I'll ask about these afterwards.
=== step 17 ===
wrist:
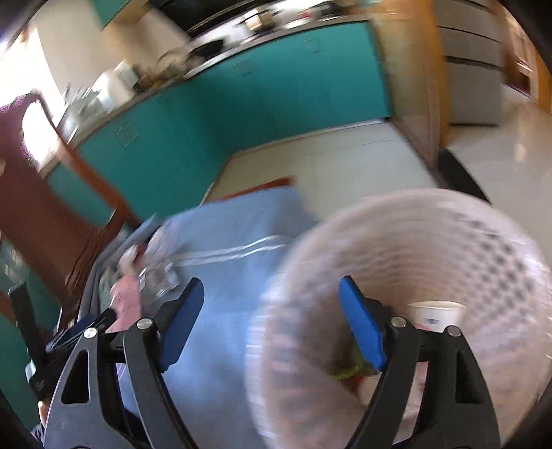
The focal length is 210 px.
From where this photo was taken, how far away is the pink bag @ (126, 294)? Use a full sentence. From where the picture was taken, the pink bag @ (126, 294) is about 24.1cm away.
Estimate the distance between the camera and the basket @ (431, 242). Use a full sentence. The z-distance from the camera to the basket @ (431, 242) is 19.6cm.
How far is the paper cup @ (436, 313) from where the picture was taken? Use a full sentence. In camera coordinates, the paper cup @ (436, 313) has a depth of 20.8cm.
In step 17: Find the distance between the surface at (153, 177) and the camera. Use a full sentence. The depth of the surface at (153, 177) is 91.2cm.
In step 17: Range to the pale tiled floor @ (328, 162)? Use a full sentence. The camera sees the pale tiled floor @ (328, 162) at a depth of 114.6cm.
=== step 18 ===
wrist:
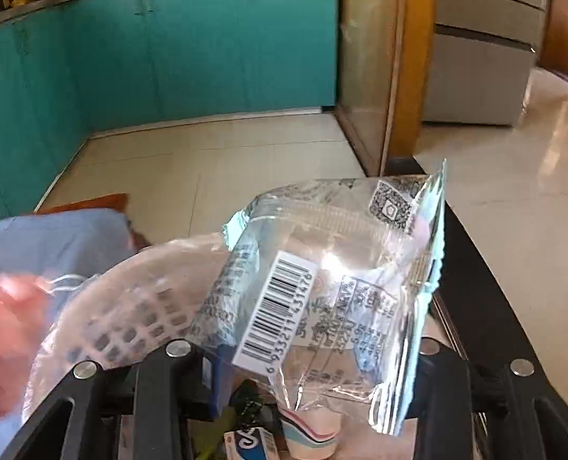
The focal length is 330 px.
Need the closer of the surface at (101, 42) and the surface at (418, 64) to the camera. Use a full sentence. The nearer to the camera, of the surface at (101, 42) and the surface at (418, 64), is the surface at (418, 64).
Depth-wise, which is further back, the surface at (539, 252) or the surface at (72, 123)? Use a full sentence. Looking at the surface at (539, 252) and the surface at (72, 123), the one further back is the surface at (72, 123).
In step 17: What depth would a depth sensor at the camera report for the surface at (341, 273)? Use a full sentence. Looking through the camera, the surface at (341, 273) is about 20.4cm away.
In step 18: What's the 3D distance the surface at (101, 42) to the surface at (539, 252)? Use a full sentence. The straight-line distance between the surface at (101, 42) and the surface at (539, 252) is 195.6cm.
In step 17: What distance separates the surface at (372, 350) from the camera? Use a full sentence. The z-distance from the camera to the surface at (372, 350) is 6.8cm.
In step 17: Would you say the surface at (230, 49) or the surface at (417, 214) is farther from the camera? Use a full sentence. Comparing the surface at (230, 49) with the surface at (417, 214), the object at greater depth is the surface at (230, 49).
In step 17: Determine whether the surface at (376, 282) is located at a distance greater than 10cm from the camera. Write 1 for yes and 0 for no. 1
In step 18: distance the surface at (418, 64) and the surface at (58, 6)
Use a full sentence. The distance separating the surface at (418, 64) and the surface at (58, 6) is roughly 156.8cm.
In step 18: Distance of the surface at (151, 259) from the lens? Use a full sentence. The z-distance from the camera to the surface at (151, 259) is 23.8cm.
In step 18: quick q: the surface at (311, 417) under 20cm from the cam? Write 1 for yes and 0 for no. 0
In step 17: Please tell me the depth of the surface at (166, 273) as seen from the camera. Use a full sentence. The camera's distance to the surface at (166, 273) comes out to 32.0cm.
